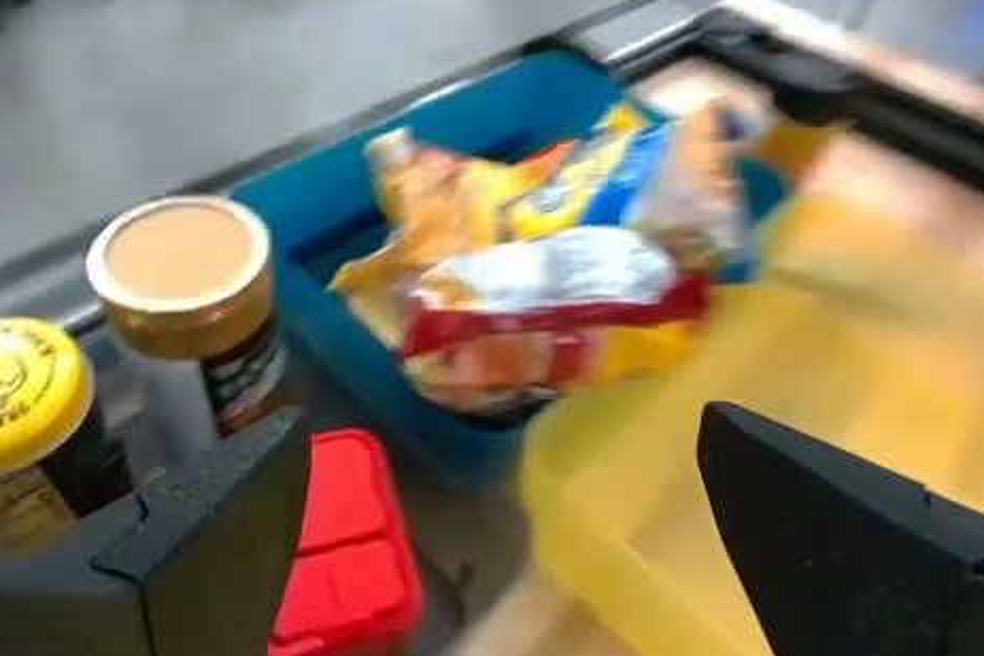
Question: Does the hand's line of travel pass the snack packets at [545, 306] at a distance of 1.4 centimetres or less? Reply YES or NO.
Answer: NO

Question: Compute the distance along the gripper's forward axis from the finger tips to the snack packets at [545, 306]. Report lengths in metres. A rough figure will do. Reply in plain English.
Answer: The snack packets at [545, 306] lies ahead of the gripper tips, along the gripper axis, by 0.13 metres.

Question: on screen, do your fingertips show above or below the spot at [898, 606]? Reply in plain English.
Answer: The fingertips appear above the spot at [898, 606] in the 2D image.

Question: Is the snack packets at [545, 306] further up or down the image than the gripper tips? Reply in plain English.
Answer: The snack packets at [545, 306] is further up in the image.

